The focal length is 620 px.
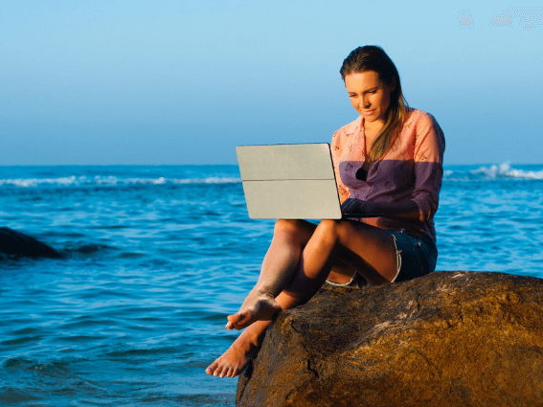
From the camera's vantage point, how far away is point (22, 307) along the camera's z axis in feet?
20.5

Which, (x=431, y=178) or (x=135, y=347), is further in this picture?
(x=135, y=347)

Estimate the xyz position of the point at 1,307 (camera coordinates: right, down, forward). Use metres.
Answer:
(-2.72, 1.05, 6.25)

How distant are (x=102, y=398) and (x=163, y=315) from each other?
6.64ft

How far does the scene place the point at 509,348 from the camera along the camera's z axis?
2.34 metres

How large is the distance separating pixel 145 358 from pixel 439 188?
2727mm

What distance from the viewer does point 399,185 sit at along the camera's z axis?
11.2ft

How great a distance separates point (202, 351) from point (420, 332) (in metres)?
2.90

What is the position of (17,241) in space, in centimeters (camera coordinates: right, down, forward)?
(-364, 55, 891)

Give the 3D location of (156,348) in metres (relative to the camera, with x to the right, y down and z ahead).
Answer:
(-0.93, 1.17, 5.05)

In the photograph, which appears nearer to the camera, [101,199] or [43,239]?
[43,239]

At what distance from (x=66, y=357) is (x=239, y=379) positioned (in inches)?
79.9

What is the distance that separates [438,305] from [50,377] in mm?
2988

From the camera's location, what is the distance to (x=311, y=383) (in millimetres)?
2475

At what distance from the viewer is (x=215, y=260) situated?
888 cm

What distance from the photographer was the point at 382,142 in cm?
346

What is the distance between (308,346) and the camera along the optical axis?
2609 mm

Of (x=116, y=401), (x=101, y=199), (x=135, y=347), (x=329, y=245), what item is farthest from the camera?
(x=101, y=199)

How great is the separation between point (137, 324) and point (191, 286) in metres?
1.55

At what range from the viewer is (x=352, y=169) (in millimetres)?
3602

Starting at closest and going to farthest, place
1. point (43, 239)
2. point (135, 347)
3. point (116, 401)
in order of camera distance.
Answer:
point (116, 401) < point (135, 347) < point (43, 239)

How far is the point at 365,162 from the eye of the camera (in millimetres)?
3563

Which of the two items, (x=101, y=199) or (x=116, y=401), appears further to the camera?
(x=101, y=199)
